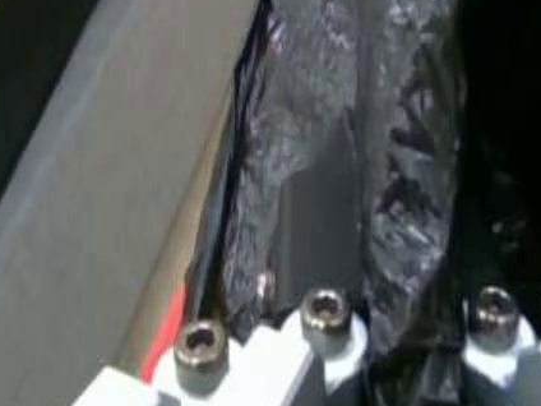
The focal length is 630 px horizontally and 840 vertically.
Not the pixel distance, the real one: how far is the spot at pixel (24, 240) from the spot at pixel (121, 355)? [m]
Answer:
0.145 m.
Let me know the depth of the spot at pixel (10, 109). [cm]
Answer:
46.2 cm.
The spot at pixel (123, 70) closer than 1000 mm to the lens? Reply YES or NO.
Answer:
YES.
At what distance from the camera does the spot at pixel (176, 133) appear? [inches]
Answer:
25.1 in.
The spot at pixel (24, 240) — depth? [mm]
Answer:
462 mm.
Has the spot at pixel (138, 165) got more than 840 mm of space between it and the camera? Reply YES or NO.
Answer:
NO.
